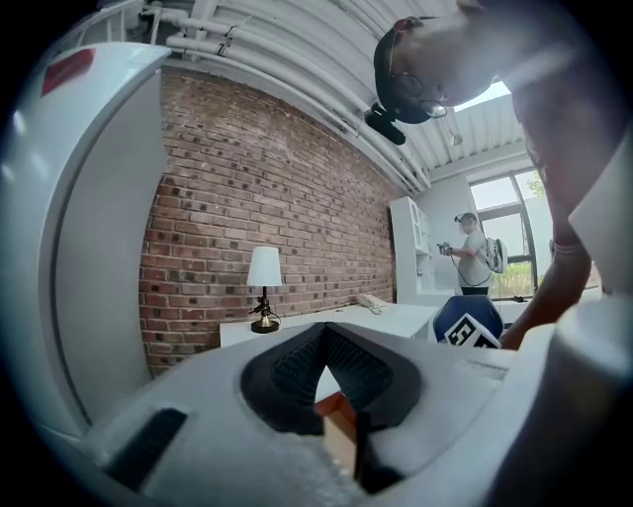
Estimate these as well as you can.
(1) Which is further off, the point at (269,297) or the point at (448,184)?
Solution: point at (448,184)
(2) Depth estimate for the point at (397,221), please. [m]
Solution: 1.721
(3) How distant is the point at (448,184) from the point at (405,321)? [m]
Solution: 2.830
(4) Of the point at (411,152) and the point at (405,321), which sits deeper in the scene?
Solution: point at (411,152)
(5) Distance of the point at (271,295) relative to the point at (269,297)? [m]
Solution: 0.016
(6) Need to know the nearer one: the point at (316,221) or the point at (271,295).
Solution: point at (271,295)
(7) Calculate the distance from the point at (316,221) to the point at (411,152). [m]
Solution: 2.290
